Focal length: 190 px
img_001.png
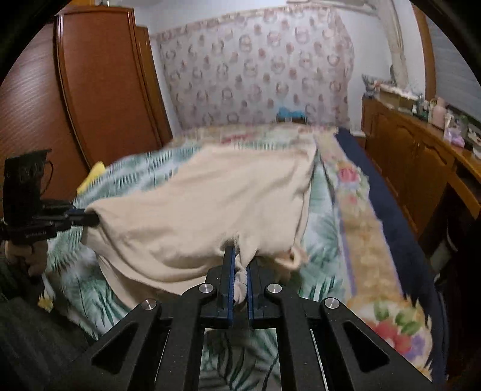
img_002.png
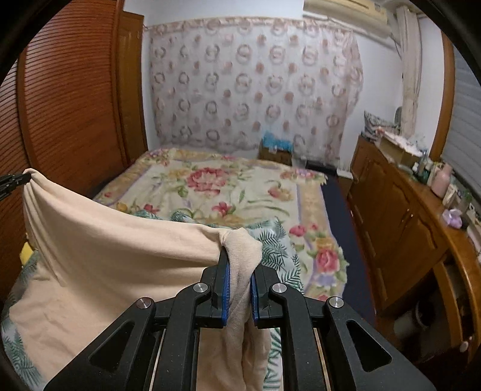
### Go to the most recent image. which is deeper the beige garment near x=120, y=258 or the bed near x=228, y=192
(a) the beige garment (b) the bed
b

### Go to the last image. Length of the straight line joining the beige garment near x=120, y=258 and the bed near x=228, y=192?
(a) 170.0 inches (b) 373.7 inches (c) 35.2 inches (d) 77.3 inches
c

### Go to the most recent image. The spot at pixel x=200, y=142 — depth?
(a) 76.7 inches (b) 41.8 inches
a

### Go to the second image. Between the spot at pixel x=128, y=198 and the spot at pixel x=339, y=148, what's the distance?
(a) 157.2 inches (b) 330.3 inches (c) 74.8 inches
c

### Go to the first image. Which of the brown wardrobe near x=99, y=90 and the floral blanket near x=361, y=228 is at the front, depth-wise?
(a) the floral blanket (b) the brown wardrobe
a

